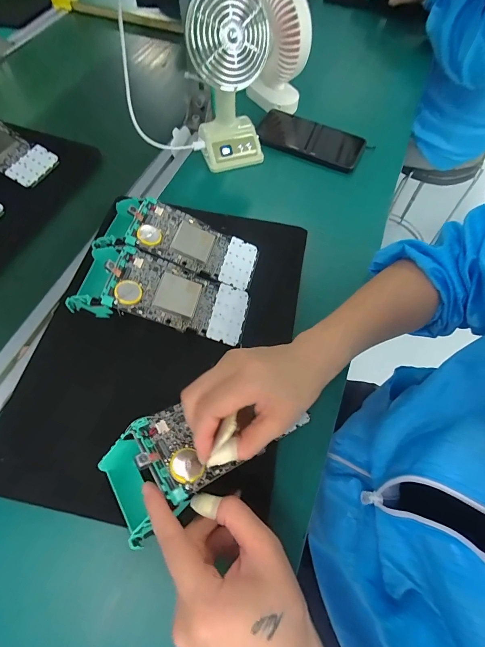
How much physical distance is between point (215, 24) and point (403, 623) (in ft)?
1.79

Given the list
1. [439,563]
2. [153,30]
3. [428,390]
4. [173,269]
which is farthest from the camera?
[153,30]

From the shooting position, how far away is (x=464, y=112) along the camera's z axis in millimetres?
779

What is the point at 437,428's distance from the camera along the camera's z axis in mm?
241

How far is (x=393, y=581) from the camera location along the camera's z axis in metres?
0.24

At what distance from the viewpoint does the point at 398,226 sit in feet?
4.99

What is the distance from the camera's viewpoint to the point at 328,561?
349 millimetres

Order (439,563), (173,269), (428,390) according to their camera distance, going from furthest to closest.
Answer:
(173,269) → (428,390) → (439,563)

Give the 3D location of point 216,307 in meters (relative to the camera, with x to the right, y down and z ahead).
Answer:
(-0.027, -0.017, 0.335)

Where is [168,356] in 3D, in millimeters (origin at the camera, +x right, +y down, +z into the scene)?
(-84, 38, 368)

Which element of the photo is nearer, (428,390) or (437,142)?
(428,390)

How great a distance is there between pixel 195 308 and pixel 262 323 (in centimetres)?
8.8

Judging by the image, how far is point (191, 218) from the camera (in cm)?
36.7

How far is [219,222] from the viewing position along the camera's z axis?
1.340ft

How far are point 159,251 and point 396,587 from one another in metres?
0.35

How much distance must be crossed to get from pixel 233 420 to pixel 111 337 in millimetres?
203

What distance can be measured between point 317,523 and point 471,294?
0.29 m

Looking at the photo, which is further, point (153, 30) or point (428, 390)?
point (153, 30)

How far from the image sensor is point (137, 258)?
0.33m

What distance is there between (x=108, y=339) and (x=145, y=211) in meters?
0.14

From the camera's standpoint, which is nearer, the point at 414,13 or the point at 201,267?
the point at 201,267

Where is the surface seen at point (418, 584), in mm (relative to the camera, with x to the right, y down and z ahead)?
(126, 186, 227)

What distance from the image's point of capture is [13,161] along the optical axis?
17.52 inches
